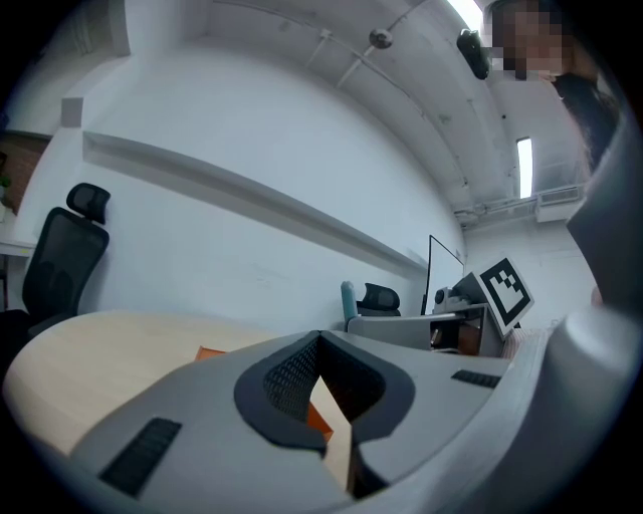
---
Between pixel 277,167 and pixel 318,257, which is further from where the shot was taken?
Pixel 318,257.
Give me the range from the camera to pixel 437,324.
10.0 centimetres.
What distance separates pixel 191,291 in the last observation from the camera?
62.6 centimetres.
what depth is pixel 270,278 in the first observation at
84.1 centimetres.
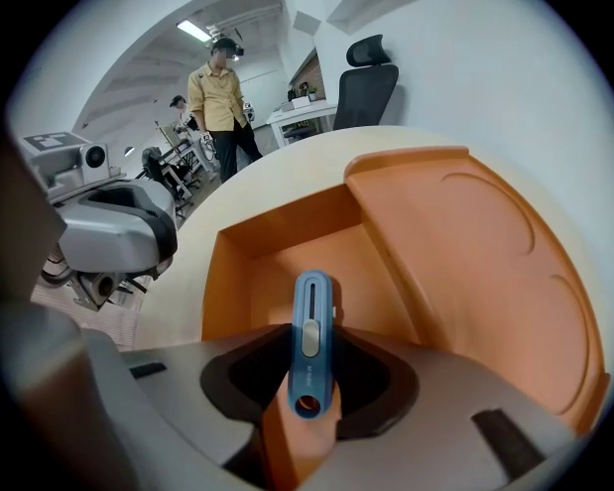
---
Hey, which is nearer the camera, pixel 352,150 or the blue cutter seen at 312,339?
The blue cutter seen at 312,339.
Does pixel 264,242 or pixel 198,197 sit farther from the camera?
Pixel 198,197.
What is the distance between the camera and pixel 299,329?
9.8 centimetres.
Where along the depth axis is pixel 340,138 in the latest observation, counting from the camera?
37.6 centimetres.
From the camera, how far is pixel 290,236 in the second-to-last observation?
91.9 centimetres.
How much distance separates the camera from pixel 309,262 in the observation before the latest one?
96.9 centimetres.
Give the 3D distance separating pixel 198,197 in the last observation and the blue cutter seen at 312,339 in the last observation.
317.0 centimetres.
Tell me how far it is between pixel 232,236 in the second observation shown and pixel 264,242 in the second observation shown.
3.2 centimetres.
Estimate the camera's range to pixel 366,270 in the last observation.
12.8 centimetres.
